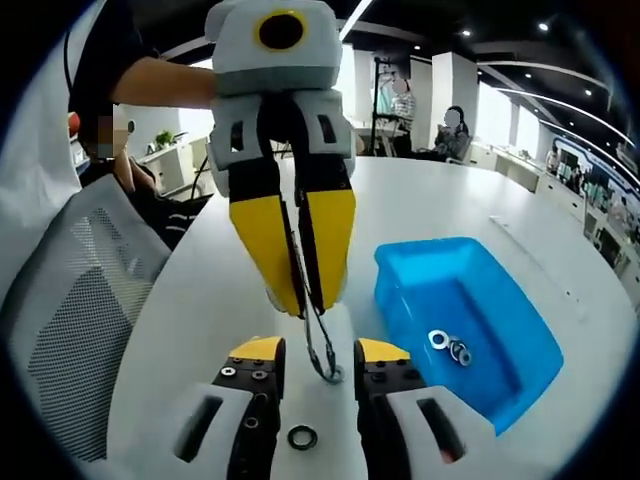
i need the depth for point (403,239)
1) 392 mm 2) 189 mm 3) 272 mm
3) 272 mm

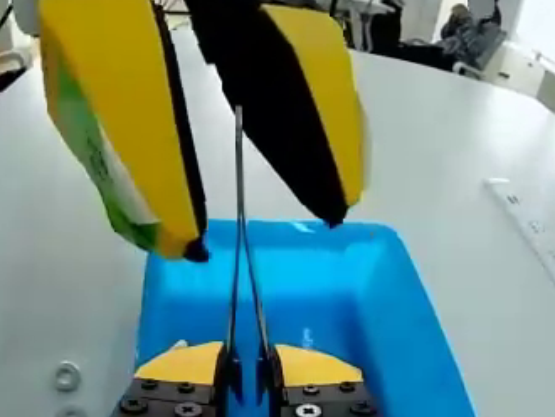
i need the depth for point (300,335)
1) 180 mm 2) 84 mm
1) 180 mm

